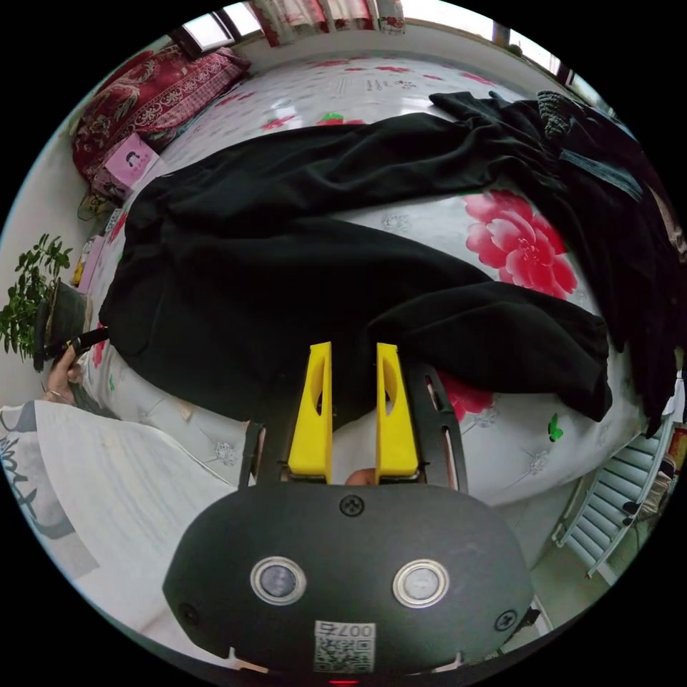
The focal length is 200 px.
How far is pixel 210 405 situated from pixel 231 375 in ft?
0.204

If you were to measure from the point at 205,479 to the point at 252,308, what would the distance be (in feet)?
0.966

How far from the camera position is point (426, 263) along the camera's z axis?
20.8 cm

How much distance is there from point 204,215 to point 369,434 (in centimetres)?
40.2

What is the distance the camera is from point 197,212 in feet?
0.736

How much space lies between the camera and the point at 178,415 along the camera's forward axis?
25.2 cm

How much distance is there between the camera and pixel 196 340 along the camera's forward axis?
0.784ft

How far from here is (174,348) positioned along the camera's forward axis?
238 mm

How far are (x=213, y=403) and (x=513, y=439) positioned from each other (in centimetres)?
42.3

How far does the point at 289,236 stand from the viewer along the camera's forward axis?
0.236 meters

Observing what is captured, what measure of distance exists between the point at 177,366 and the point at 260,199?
28.0 centimetres

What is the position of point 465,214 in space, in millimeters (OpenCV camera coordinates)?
(188, -215, 238)

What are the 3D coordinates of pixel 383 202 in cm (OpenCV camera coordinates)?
(5.8, -22.4, 25.1)

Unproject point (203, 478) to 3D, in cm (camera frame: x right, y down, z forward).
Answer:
(-24.0, 21.4, 24.6)

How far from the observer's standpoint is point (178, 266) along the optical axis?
0.787 feet

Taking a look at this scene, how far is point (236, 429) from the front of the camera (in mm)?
243

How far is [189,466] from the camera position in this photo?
0.248 metres

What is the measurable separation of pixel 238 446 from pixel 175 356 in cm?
16.5
